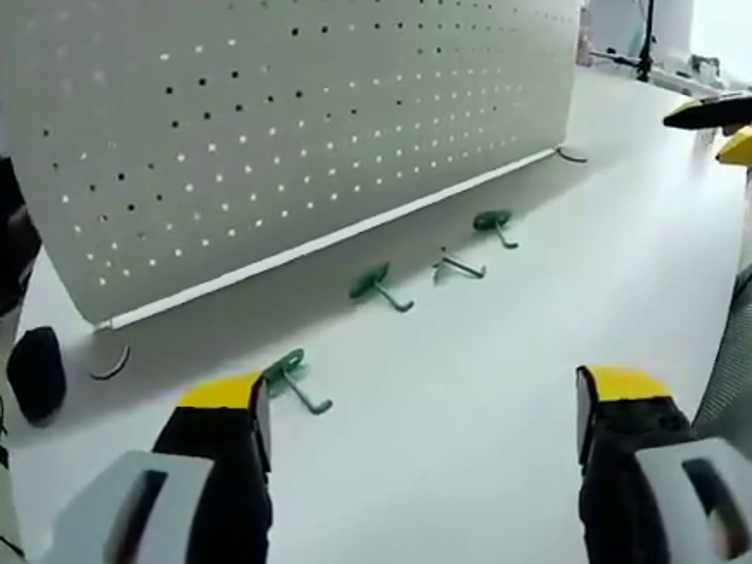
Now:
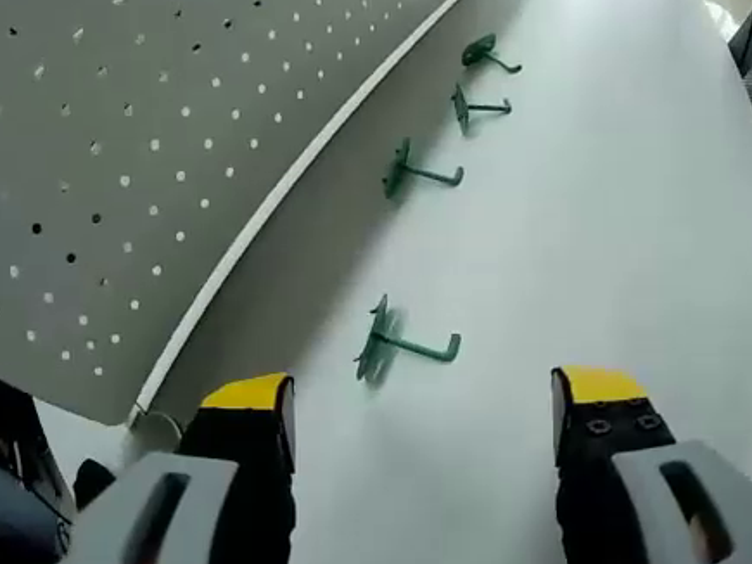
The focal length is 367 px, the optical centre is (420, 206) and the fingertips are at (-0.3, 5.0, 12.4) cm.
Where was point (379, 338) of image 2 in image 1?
[283, 375]
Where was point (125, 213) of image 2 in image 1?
[179, 206]
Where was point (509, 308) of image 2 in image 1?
[379, 406]
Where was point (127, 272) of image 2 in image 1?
[159, 240]
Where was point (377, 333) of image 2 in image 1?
[283, 371]
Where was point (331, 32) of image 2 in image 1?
[380, 160]
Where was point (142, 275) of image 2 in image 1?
[167, 249]
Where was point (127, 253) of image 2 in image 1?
[166, 229]
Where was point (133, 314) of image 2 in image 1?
[148, 267]
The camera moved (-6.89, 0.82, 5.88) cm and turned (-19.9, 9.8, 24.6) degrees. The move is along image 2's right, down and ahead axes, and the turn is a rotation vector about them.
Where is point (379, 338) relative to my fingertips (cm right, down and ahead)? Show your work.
Same point in image 1: (283, 375)
Lens distortion: large, but it has little effect on this depth
With the camera's turn undone = (283, 375) rotated by (19.9, -9.8, -24.6) degrees = (283, 297)
Parallax in x = 283 - 379 = -96 px
Pixels from centre = 283 - 420 = -137 px
Depth = (focal length · move right - pixels from centre · move ahead) / parallax = (367 · (-6.89) - (-137) · 5.88) / (-96) = (-2528.63 - (-805.56)) / (-96) = -1723.07 / (-96) = 17.9 cm
Right of the camera ≈ -2.1 cm
Down from the camera ≈ 6.8 cm
From the fingertips = (right, down, depth) - fingertips = (-2.1, 6.8, 17.9) - (-0.3, 5.0, 12.4) = (-1.8, 1.8, 5.5) cm
Between the fingers? no
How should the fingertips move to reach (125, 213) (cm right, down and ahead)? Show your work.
Same point in image 1: (179, 206)
Lens distortion: too large to triangulate
Depth by eye ≈ 14.8 cm
Right of the camera ≈ -15.7 cm
Down from the camera ≈ 0.4 cm
From the fingertips = (right, down, depth) - fingertips = (-15.7, 0.4, 14.8) - (-0.3, 5.0, 12.4) = (-15.4, -4.6, 2.4) cm
Between the fingers? no
